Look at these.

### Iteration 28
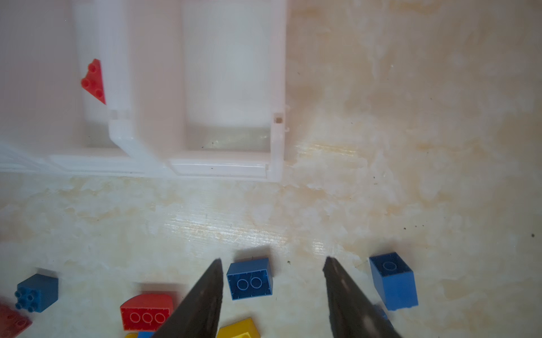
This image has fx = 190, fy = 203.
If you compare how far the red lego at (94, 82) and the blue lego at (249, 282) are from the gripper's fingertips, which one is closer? The blue lego

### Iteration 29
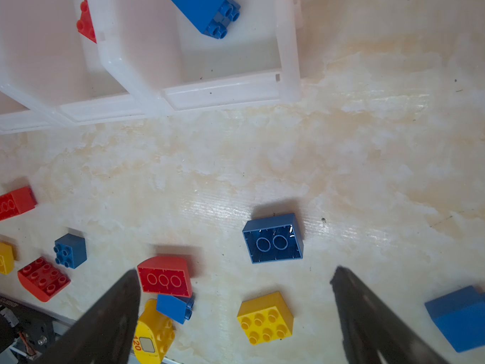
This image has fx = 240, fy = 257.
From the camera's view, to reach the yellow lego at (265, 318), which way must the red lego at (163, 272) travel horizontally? Right
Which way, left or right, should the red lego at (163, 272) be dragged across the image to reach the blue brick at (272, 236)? Right

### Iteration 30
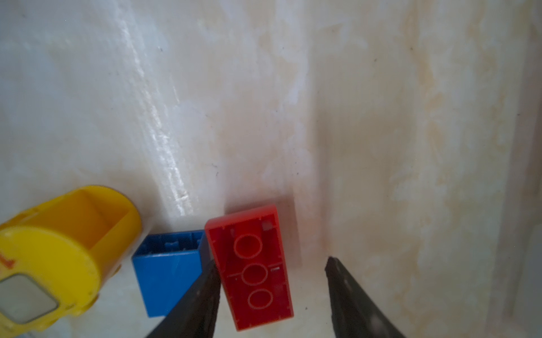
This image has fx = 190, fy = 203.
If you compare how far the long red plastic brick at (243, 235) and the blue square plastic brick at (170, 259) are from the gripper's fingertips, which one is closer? The long red plastic brick
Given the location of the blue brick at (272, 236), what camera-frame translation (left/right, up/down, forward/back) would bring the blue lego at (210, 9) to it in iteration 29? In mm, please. Right 52 millimetres, down 171 millimetres, forward 39 millimetres
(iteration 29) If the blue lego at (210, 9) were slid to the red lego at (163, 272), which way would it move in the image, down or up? Down
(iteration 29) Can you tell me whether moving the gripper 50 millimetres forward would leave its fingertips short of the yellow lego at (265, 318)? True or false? True
